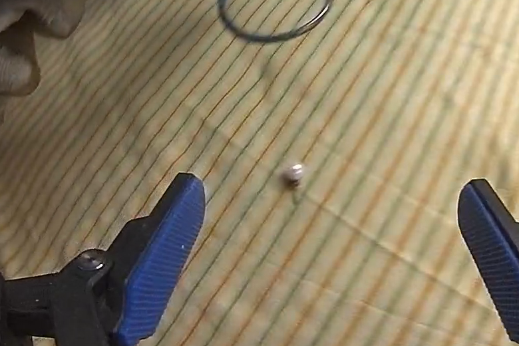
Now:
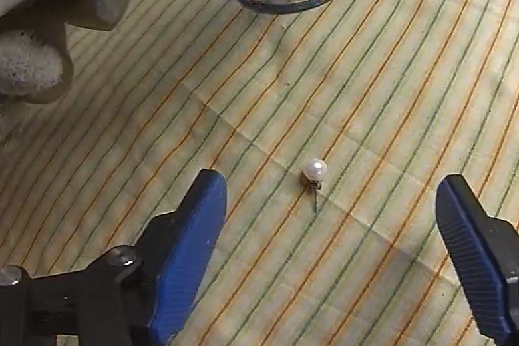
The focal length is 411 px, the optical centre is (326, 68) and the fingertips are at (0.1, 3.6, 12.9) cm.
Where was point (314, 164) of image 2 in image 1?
[294, 166]
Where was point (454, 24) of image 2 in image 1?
[413, 49]
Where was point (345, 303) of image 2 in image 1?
[319, 278]
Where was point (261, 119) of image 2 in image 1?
[251, 131]
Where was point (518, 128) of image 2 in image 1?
[464, 134]
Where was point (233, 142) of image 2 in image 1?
[228, 150]
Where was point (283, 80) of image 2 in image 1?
[268, 99]
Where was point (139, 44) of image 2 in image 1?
[147, 69]
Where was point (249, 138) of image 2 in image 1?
[241, 146]
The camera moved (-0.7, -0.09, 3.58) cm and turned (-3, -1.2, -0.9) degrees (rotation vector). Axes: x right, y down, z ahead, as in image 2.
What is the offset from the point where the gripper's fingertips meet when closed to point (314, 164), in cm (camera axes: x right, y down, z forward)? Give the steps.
In image 1: (294, 166)
Lens distortion: small
Without the rotation = (294, 166) rotated by (3, 1.2, 0.9) degrees = (302, 143)
Shift in y = 143 - 164 = -21 px
Pixels from centre = 143 - 68 = 75 px
Depth = (focal length * move down - pixels from centre * move ahead) / shift = (411 * (-0.09) - 75 * 3.58) / (-21) = (-36.99 - 268.5) / (-21) = -305.49 / (-21) = 14.5 cm
Right of the camera = (x - centre x) * depth / focal length = (314 - 326) * 14.5 / 411 = -0.4 cm
Down from the camera = (y - centre y) * depth / focal length = (164 - 68) * 14.5 / 411 = 3.4 cm
Offset = (right, down, depth) - fingertips = (-0.4, 3.4, 14.5) - (0.1, 3.6, 12.9) = (-0.5, -0.2, 1.6) cm
Between the fingers? no
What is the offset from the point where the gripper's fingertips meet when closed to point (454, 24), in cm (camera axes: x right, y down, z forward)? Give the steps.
In image 1: (413, 49)
Lens distortion: too large to triangulate
Estimated depth: about 17.5 cm
Right of the camera: about 5.7 cm
Down from the camera: about -1.9 cm
Offset = (right, down, depth) - fingertips = (5.7, -1.9, 17.5) - (0.1, 3.6, 12.9) = (5.6, -5.5, 4.6) cm
Between the fingers? no
